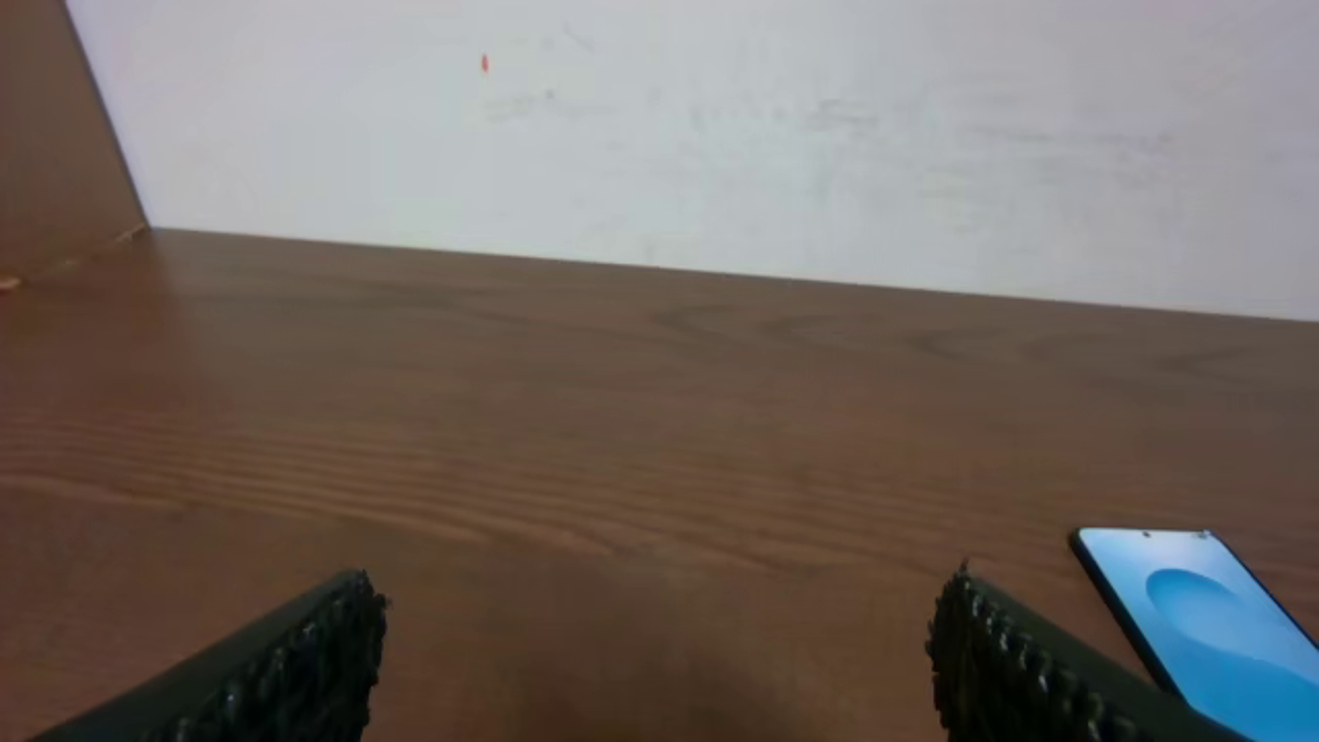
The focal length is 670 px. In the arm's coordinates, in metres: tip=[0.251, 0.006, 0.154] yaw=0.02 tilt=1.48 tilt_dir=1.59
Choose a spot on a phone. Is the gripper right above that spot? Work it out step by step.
Phone: at (1229, 656)
Going straight down, the gripper lands: below the image
Error right in the image: about 0.248 m
Error up in the image: about 0.115 m
Image right, in the arm's axes = (cos(yaw), sin(yaw)) = (cos(0.02), sin(0.02)) = (1.000, 0.020)
Image up, in the arm's axes = (-sin(yaw), cos(yaw)) = (-0.020, 1.000)
Move = error right * image right + error up * image up = 0.248 * (1.000, 0.020) + 0.115 * (-0.020, 1.000) = (0.246, 0.120) m
New position = tip + move = (0.251, 0.006) + (0.246, 0.120) = (0.497, 0.126) m
Length of the move = sqrt(0.246^2 + 0.120^2) = 0.274 m
Lined up (within 0.02 m)? 0.274 >= 0.02, so no
